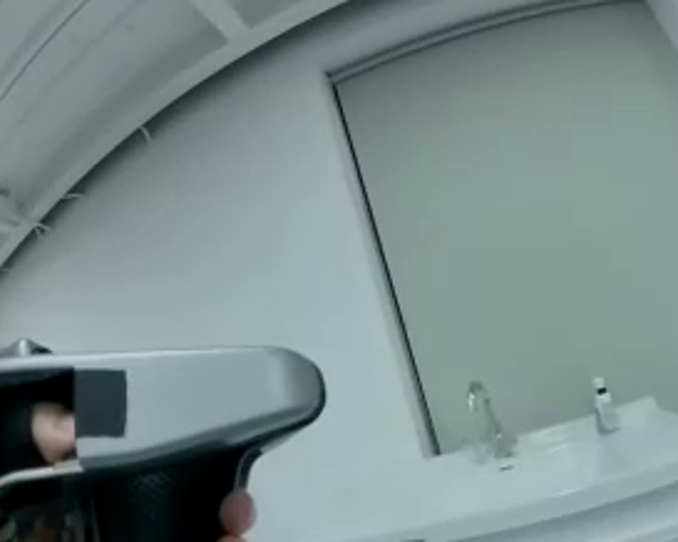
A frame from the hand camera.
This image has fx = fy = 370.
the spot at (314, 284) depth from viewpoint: 1.3 m.
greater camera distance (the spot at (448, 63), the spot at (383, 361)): The spot at (448, 63).
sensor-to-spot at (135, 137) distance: 1.9 m.
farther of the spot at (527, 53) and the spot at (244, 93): The spot at (244, 93).
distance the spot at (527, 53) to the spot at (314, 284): 1.2 m.
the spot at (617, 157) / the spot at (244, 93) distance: 1.5 m.
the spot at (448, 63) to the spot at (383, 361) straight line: 1.2 m.
